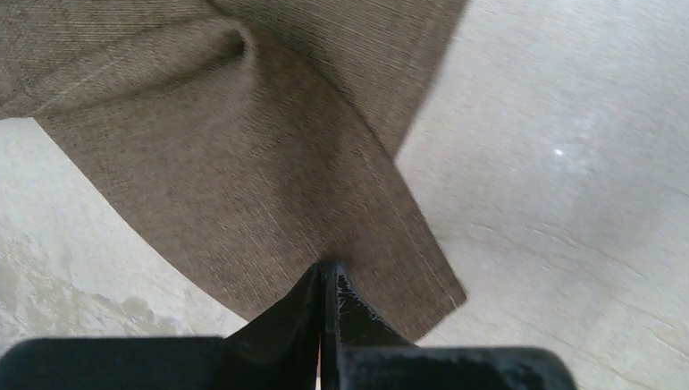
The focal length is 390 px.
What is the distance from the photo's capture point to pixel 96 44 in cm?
14.3

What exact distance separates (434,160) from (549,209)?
0.155ft

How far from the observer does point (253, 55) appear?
0.425 ft

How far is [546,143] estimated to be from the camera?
0.440ft

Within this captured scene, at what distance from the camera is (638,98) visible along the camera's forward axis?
12.3cm

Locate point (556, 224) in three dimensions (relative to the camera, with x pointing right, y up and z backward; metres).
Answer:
(0.081, -0.011, -0.145)

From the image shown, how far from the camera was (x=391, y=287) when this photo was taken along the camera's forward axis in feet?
0.529

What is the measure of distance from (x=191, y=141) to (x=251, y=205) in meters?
0.033

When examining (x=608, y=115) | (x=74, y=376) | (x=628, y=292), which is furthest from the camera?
(x=628, y=292)

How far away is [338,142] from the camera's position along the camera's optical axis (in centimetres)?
14.2

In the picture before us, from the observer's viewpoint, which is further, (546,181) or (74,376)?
(546,181)

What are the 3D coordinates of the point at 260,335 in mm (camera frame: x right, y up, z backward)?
(-18, -30, -81)

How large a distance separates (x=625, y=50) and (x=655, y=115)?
0.024 meters

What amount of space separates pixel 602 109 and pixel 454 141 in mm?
49

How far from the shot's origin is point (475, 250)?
0.156 metres

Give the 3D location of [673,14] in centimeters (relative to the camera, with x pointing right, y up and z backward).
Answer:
(9.7, 5.3, -11.3)

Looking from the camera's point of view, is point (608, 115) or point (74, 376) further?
point (608, 115)

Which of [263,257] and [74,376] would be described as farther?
[263,257]

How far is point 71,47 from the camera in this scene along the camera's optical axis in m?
0.145

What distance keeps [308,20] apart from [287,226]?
0.075m

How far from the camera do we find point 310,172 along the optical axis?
5.70 inches

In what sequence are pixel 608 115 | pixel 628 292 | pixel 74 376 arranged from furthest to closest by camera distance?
1. pixel 628 292
2. pixel 608 115
3. pixel 74 376

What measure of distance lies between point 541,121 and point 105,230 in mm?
201
